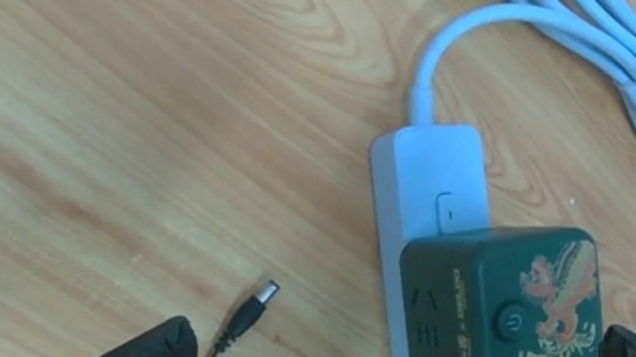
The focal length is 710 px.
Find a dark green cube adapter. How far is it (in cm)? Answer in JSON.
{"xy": [502, 284], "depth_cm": 24.1}
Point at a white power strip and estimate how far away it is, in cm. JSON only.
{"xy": [428, 156], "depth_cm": 29.6}
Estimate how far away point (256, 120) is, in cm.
28.9
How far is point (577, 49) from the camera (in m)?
0.352
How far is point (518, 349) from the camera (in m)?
0.245
